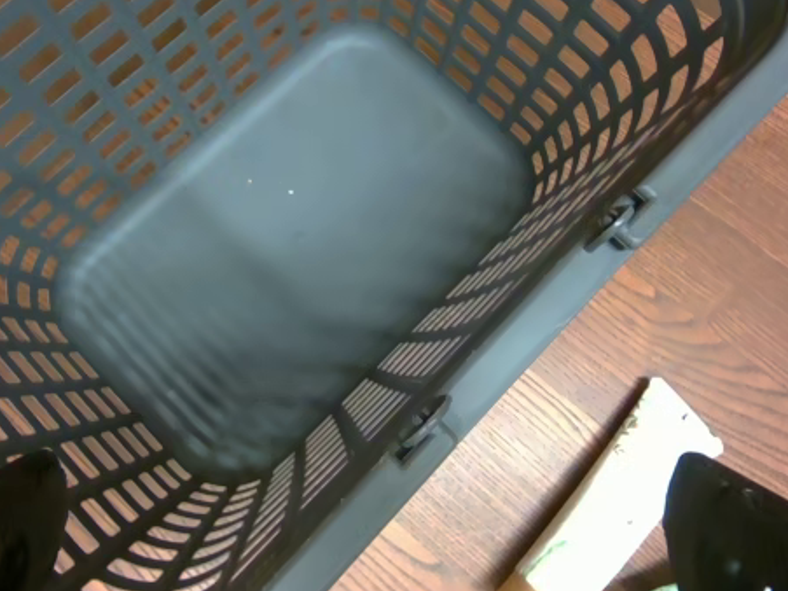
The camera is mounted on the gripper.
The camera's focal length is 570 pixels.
Relative to the camera, the basket at <303, 266> sits at a depth of 44.0 cm.
The left/right gap between the gripper fingers and the basket at <303, 266> measures 4.2 cm to the left.
